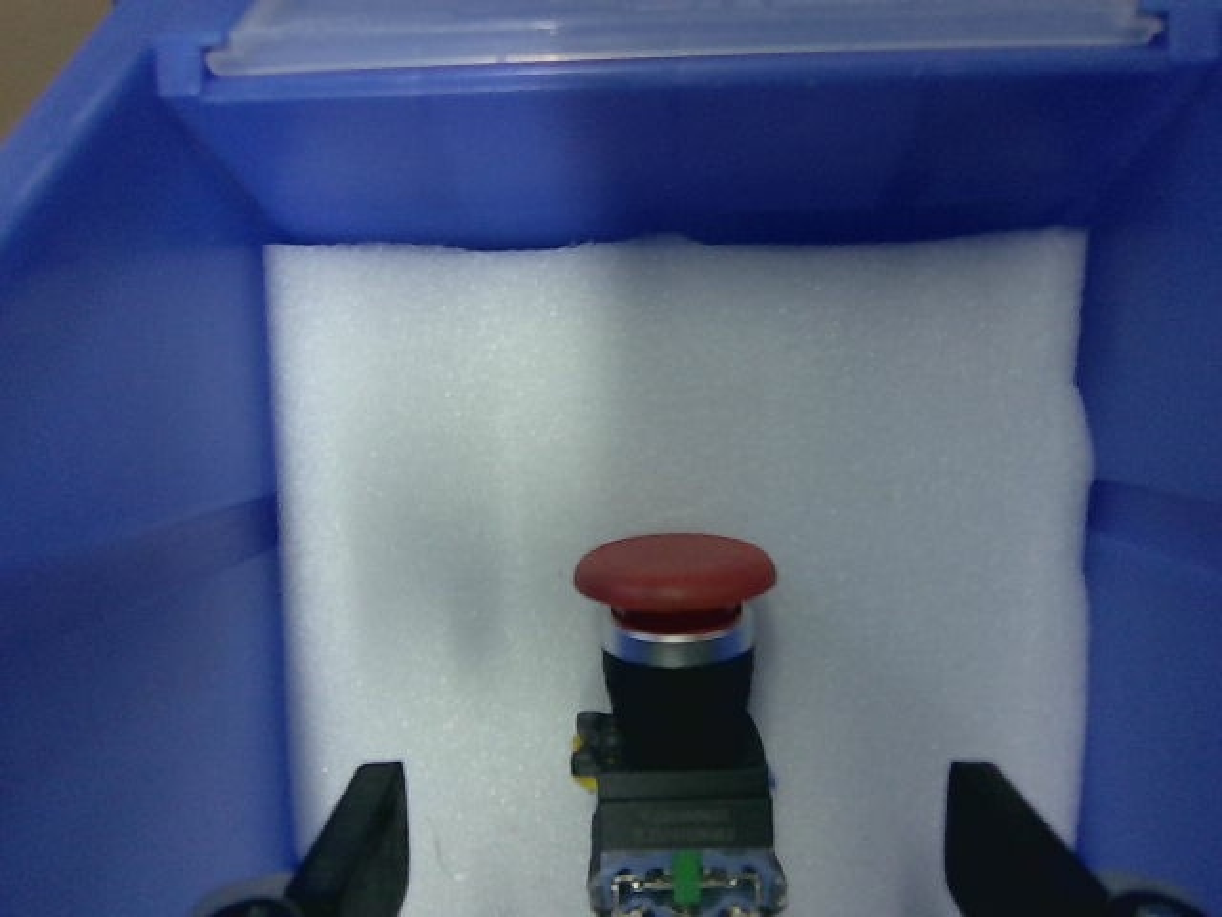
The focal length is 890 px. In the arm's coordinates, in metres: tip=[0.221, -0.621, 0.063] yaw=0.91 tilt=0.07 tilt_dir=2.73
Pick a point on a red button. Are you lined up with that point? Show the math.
Red button: pixel (652, 574)
Going straight down, the gripper lands at: (684, 775)
Error right in the image ≈ -0.005 m
Error up in the image ≈ 0.038 m
Image right, in the arm's axes = (cos(yaw), sin(yaw)) = (cos(0.91), sin(0.91)) = (0.614, 0.790)
Image up, in the arm's axes = (-sin(yaw), cos(yaw)) = (-0.790, 0.614)
Move = error right · image right + error up · image up = -0.005 · (0.614, 0.790) + 0.038 · (-0.790, 0.614) = (-0.033, 0.019) m
New position = tip + move = (0.221, -0.621) + (-0.033, 0.019) = (0.188, -0.602) m
Length of the move = √((-0.033)² + 0.019²) = 0.038 m
Lined up (within 0.02 m)? 0.038 ≥ 0.02, so no
